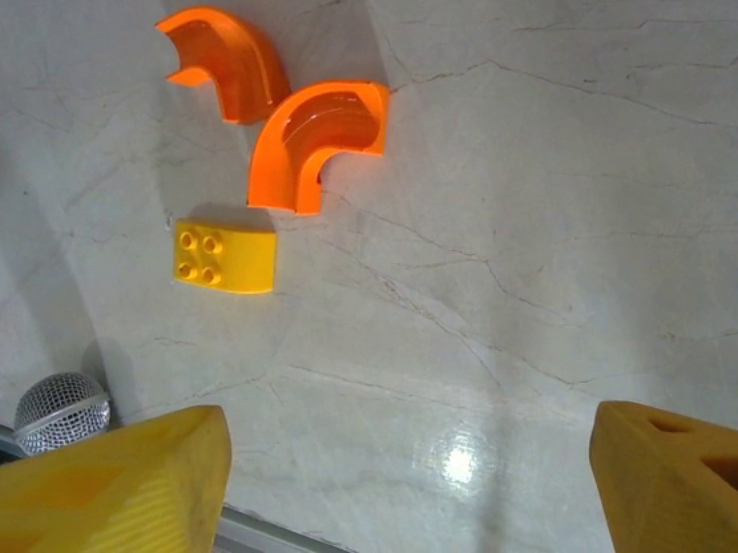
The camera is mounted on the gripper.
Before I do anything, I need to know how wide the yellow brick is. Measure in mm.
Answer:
34 millimeters.
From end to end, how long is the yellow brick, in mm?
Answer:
57 millimeters.
